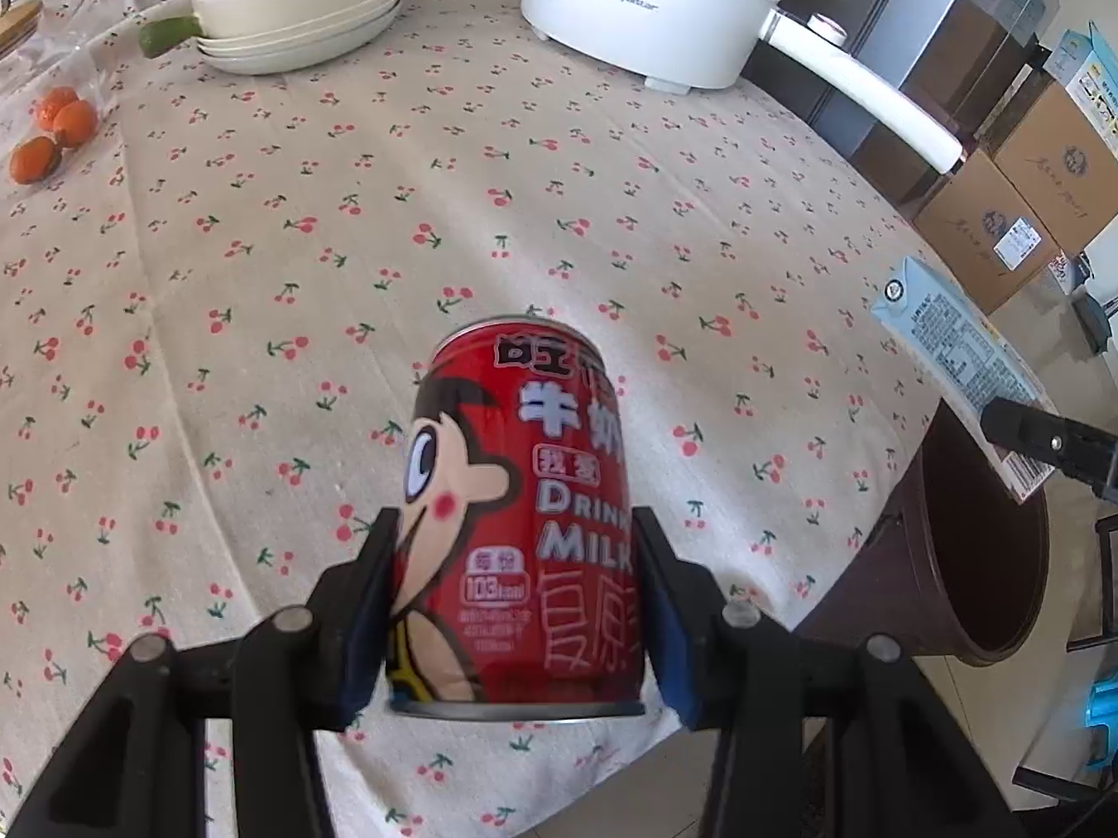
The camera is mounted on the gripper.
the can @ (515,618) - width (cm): 4.4
